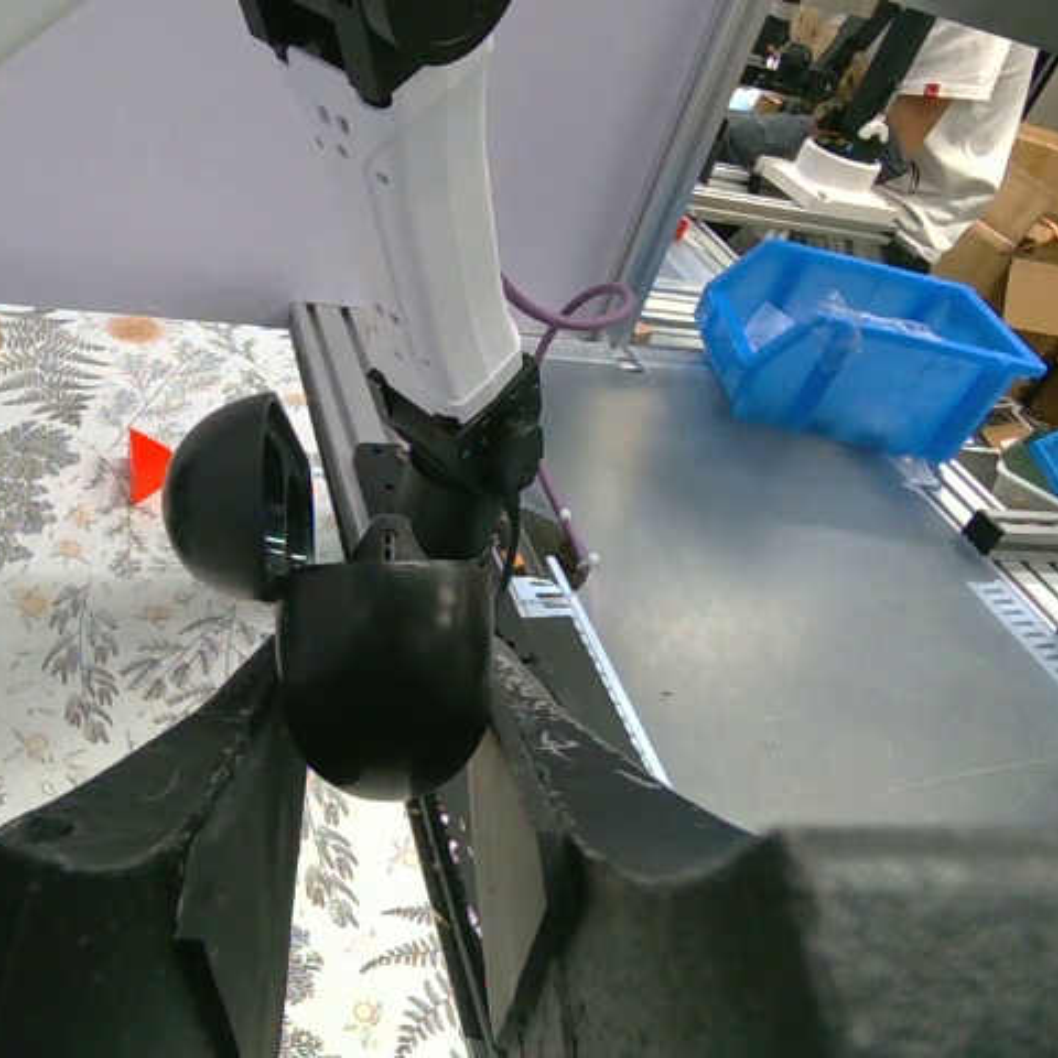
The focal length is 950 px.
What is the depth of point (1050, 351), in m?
3.00
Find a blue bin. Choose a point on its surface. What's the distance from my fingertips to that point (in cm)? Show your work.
Where the fingertips would meet: pixel (385, 658), depth ≈ 14.9 cm
Blue bin: pixel (865, 380), depth ≈ 78.1 cm
Forward = object depth - fingertip depth = 78.1 - 14.9 = 63.2 cm
Right of the fingertips ≈ 38.8 cm
Down from the fingertips ≈ -15.0 cm
Straight-line distance = sqrt(forward^2 + right^2 + down^2) = sqrt(63.2^2 + 38.8^2 + (-15.0)^2) = 75.7 cm
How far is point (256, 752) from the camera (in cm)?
9.7
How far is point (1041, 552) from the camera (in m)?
0.75
